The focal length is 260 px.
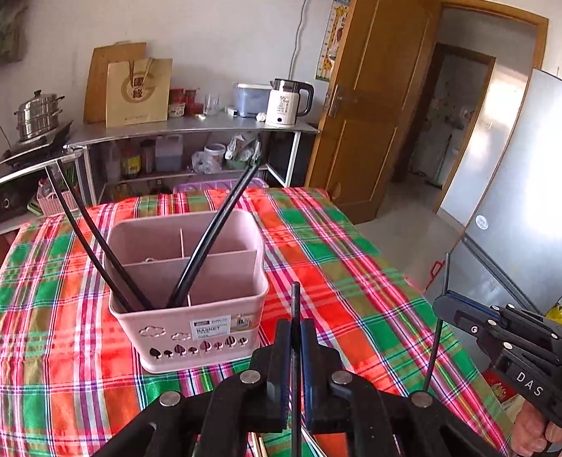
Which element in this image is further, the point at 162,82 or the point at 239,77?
the point at 239,77

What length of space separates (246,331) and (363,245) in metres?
0.330

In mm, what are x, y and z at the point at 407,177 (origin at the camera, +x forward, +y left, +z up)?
(3216, -1722, 738)

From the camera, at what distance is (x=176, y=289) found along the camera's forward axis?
224mm

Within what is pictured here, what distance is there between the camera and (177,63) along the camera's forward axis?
3.726 feet

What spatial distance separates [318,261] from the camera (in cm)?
43.9

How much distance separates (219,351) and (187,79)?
144.8 cm

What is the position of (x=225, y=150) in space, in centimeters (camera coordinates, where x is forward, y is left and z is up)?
(145.7, 32.9, 46.1)

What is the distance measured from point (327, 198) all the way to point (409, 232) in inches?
69.82

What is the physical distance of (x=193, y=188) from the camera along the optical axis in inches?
54.65

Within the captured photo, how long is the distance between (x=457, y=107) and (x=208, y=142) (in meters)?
3.473

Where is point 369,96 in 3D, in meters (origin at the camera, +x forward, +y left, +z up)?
(1.288, -0.491, 0.773)

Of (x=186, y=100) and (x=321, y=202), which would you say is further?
(x=186, y=100)

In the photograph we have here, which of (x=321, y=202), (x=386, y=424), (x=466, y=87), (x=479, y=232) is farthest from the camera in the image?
(x=466, y=87)

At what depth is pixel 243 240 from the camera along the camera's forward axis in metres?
0.276

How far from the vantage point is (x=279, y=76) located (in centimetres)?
142.4

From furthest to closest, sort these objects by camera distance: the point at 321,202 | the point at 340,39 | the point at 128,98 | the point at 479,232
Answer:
1. the point at 340,39
2. the point at 128,98
3. the point at 479,232
4. the point at 321,202

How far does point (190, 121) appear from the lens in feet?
3.672

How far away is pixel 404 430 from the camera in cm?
5.3

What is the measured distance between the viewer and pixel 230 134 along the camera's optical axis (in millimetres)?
1486

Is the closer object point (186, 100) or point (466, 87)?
point (186, 100)

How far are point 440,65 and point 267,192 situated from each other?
10.649ft

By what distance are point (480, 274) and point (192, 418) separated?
106.8 cm
